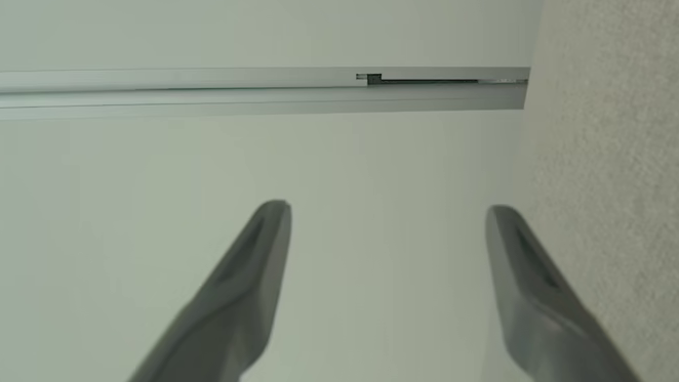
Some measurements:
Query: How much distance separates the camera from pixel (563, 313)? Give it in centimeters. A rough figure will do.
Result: approximately 8cm
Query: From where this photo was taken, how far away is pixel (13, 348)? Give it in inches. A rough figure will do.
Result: approximately 39in
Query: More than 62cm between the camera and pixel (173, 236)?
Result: yes
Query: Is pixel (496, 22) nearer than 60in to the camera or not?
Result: yes
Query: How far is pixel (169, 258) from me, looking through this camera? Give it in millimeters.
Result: approximately 875mm
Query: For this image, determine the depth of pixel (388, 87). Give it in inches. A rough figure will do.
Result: approximately 28in
